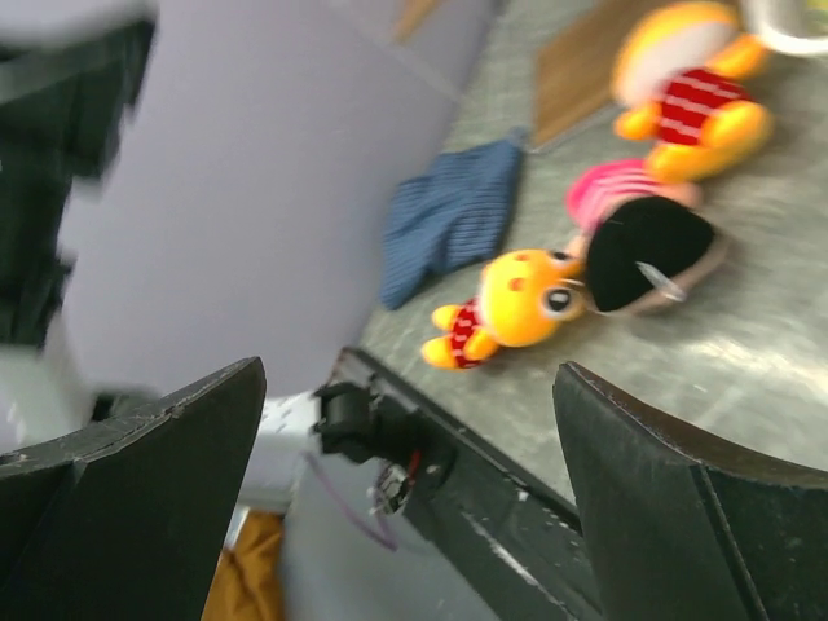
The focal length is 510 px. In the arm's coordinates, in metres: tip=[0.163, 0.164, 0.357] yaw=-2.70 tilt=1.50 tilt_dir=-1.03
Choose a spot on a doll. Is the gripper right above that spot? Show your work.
Doll: pixel (641, 238)
Going straight down, the gripper lands: right of the picture
Error right in the picture: about -0.033 m
Error up in the picture: about 0.209 m
Picture right, in the arm's axes = (cos(yaw), sin(yaw)) = (cos(-2.70), sin(-2.70)) = (-0.904, -0.427)
Picture up, in the arm's axes = (-sin(yaw), cos(yaw)) = (0.427, -0.904)
Move = error right * picture right + error up * picture up = -0.033 * (-0.904, -0.427) + 0.209 * (0.427, -0.904) = (0.119, -0.175) m
Target = tip + move = (0.163, 0.164) + (0.119, -0.175) = (0.282, -0.011) m
Length of the move = sqrt(0.119^2 + (-0.175)^2) = 0.212 m
Lined up (within 0.02 m)? 0.212 >= 0.02, so no
